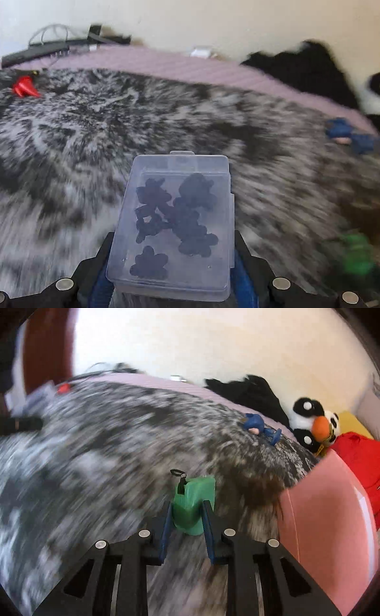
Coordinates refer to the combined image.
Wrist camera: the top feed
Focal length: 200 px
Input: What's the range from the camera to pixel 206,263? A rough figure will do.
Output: About 9 centimeters
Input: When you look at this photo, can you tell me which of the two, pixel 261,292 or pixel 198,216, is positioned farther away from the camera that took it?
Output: Pixel 198,216
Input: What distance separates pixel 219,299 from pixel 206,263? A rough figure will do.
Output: About 2 centimeters
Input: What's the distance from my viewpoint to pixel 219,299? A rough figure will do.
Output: About 8 centimeters
